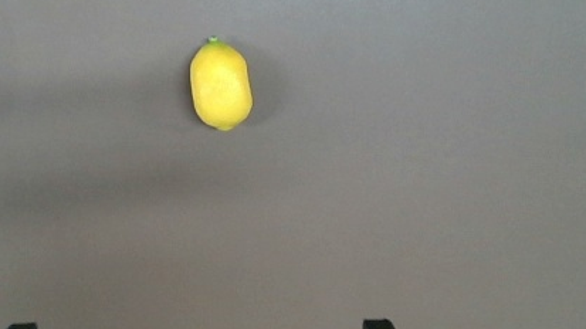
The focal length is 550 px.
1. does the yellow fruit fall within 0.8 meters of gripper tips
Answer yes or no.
yes
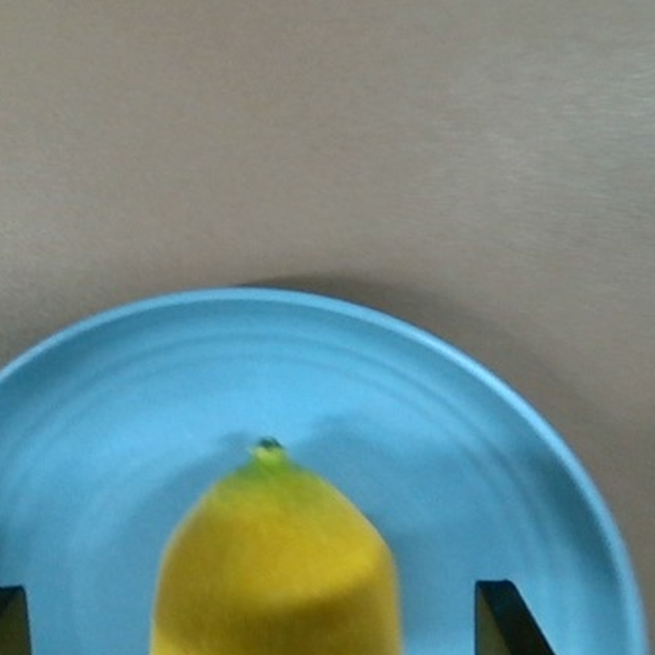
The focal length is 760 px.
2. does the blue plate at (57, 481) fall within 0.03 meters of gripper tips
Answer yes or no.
no
